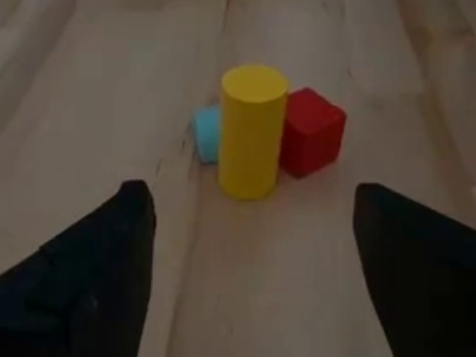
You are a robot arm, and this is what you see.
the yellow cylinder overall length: 2.5 in
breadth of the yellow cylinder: 1.0 in
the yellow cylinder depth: 9.2 in
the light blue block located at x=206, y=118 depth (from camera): 11.1 in
